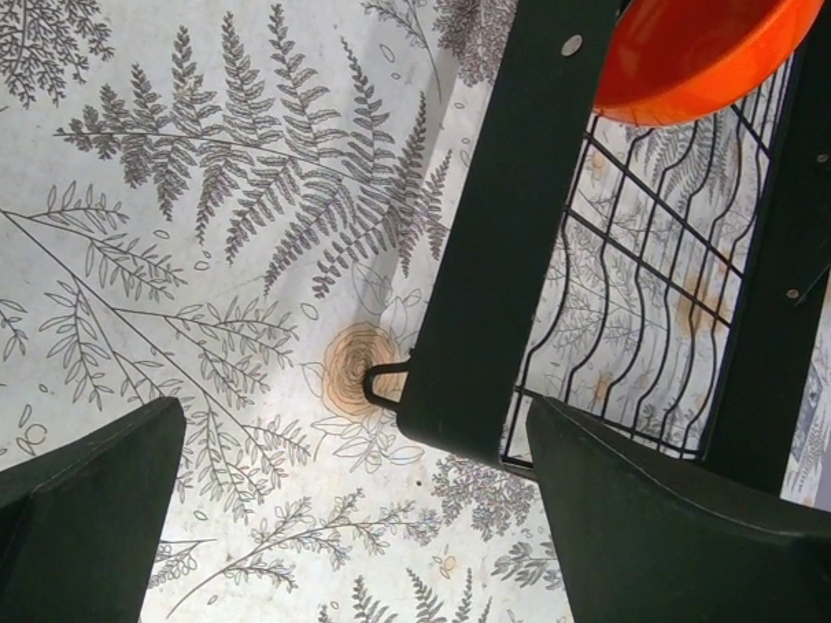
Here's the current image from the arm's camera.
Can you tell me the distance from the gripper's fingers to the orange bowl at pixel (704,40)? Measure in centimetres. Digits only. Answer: 20.1
